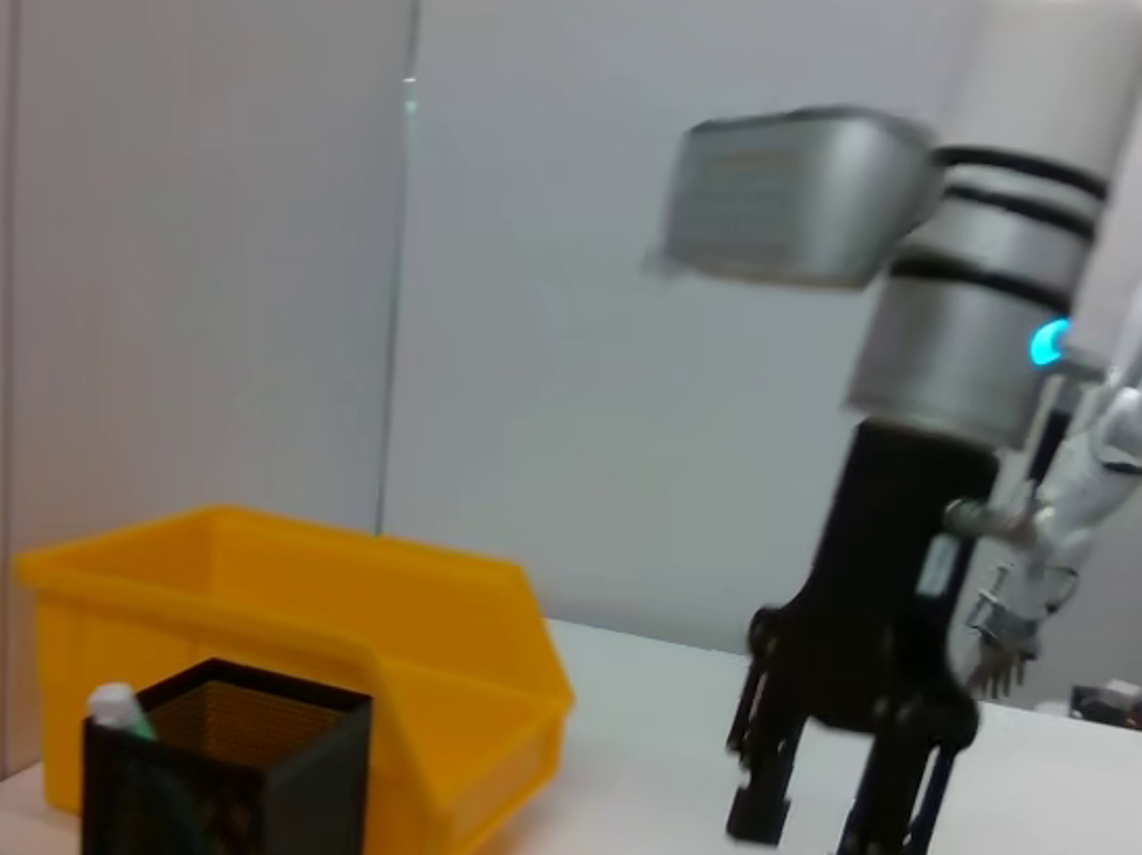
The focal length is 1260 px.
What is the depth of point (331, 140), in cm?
80.9
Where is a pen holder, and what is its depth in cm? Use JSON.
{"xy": [223, 828], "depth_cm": 40.0}
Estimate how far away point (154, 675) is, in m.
0.533
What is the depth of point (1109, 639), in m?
2.336
